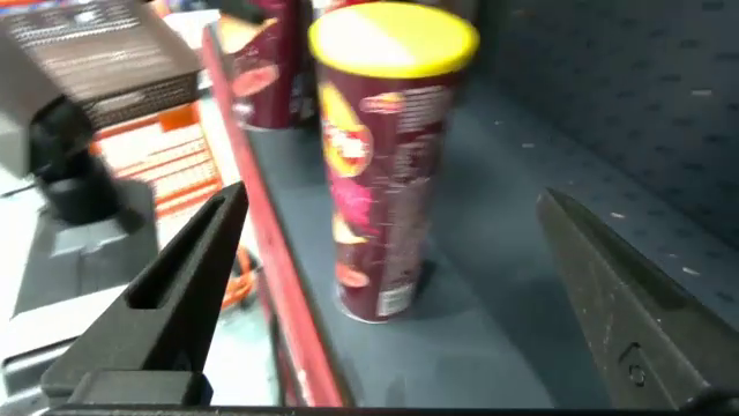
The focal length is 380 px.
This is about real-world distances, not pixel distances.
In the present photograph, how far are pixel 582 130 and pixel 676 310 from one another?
1.280 feet

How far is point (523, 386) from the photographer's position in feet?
0.875

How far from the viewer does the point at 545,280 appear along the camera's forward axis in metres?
0.329

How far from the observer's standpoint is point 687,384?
0.214 ft

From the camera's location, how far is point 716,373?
0.209ft

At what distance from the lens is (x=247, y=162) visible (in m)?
0.429

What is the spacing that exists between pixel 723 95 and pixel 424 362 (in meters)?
0.302

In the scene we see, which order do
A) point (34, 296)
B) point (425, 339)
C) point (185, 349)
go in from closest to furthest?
point (185, 349)
point (425, 339)
point (34, 296)

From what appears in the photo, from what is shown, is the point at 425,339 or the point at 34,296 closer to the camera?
the point at 425,339

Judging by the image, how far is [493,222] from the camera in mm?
371

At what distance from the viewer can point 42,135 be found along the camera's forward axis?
0.399 meters

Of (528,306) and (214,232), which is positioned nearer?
(214,232)

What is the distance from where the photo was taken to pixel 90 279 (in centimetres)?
44.4

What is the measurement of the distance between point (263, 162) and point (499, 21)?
0.328 metres

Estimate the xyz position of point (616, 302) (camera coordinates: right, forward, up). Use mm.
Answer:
(56, 84, -21)

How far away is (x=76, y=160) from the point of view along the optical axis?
449 millimetres

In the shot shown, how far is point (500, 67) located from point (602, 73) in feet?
0.459

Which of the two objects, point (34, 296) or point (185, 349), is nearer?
point (185, 349)

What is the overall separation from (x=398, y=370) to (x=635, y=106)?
1.041 feet

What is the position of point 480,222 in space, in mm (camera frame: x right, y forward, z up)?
(111, 372, -15)

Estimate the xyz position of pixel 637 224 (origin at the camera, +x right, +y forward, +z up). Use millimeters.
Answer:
(253, 351, -16)

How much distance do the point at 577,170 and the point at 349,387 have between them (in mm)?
321

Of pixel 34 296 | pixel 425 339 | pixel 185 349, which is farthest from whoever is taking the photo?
pixel 34 296
